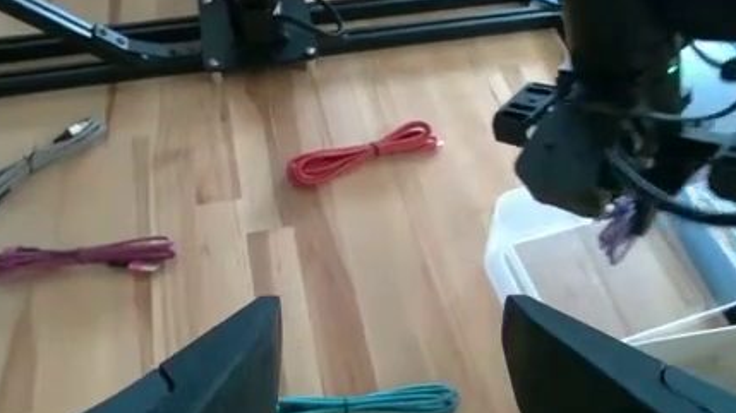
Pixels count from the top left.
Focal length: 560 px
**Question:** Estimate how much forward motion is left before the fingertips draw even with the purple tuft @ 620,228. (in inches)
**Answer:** The purple tuft @ 620,228: 10.9 inches.

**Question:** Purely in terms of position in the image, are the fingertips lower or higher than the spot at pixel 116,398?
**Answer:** The fingertips are higher in the image.

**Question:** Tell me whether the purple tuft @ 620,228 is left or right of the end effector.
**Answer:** I'm going with right.

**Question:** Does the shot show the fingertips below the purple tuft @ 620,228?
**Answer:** Yes.

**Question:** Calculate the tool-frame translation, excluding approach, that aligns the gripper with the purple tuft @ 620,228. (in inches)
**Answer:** Shift 7.3 inches right and 3.5 inches down.

